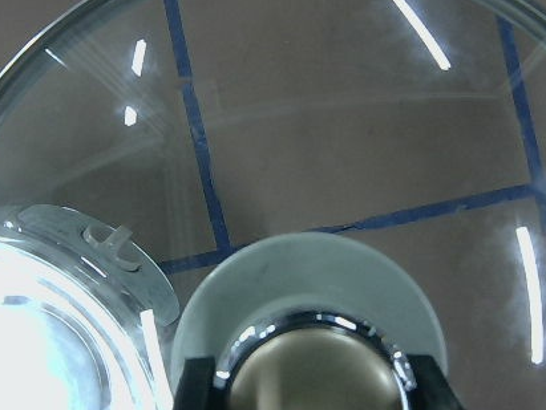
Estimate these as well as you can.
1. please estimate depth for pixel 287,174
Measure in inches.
17.8in
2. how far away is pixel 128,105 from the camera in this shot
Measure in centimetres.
43.9cm
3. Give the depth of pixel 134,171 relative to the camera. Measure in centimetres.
44.9cm
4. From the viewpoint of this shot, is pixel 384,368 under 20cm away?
yes
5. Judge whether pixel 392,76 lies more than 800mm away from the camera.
no
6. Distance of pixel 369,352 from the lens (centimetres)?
14.2cm
